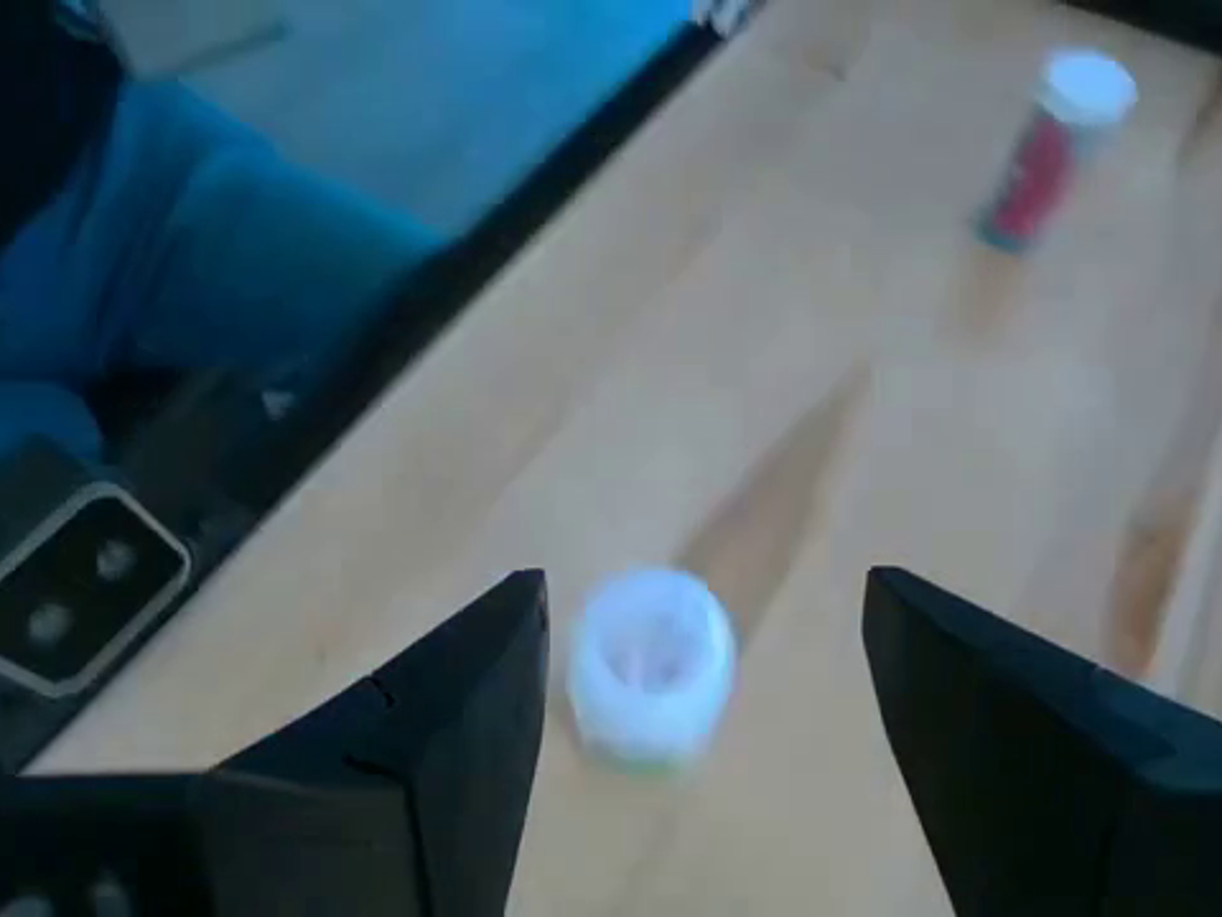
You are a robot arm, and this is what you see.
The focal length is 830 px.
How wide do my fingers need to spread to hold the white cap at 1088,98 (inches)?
The width of the white cap at 1088,98 is 1.0 inches.

